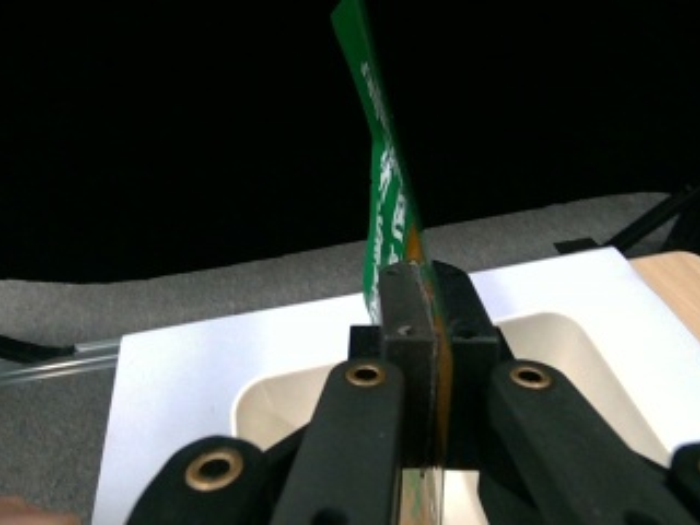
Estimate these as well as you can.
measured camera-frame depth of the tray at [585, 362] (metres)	0.315
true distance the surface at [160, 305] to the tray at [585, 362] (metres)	1.182
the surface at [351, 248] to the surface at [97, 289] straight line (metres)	0.718
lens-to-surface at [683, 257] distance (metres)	0.518
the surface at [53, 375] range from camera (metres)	1.180
